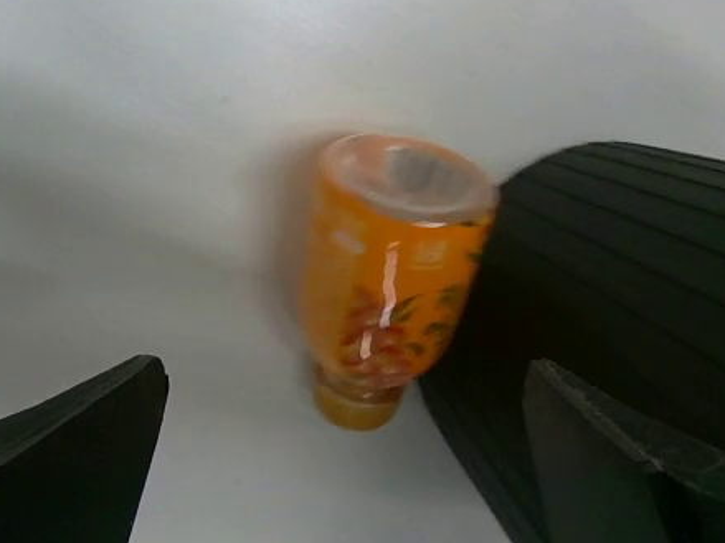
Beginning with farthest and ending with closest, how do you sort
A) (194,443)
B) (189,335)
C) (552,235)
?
(194,443) → (189,335) → (552,235)

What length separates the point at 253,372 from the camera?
11.41 inches

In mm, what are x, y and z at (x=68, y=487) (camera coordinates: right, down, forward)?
(-48, 35, 103)

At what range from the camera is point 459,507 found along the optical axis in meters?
0.38

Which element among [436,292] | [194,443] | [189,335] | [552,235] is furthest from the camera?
[194,443]

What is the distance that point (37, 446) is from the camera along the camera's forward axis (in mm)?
94

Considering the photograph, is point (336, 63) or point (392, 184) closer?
point (392, 184)

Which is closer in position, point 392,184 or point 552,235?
point 392,184

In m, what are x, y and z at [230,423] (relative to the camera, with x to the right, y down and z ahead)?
(-0.061, 0.070, 0.296)

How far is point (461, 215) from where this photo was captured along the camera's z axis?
0.21m

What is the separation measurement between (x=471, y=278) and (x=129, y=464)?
5.50 inches

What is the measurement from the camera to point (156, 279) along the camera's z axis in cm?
25.7

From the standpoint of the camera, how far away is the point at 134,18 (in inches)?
8.66

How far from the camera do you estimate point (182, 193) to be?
24.8 cm

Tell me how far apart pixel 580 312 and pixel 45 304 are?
19.5 cm

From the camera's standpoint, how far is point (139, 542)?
0.30 metres

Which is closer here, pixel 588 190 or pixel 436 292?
pixel 436 292

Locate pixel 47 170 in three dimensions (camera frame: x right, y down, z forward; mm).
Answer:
(-110, -35, 228)

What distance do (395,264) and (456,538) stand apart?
0.805 feet

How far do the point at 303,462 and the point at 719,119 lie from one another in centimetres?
27.4

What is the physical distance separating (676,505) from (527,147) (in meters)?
0.24

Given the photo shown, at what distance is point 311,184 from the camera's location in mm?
265

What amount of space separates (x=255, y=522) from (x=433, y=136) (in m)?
0.21
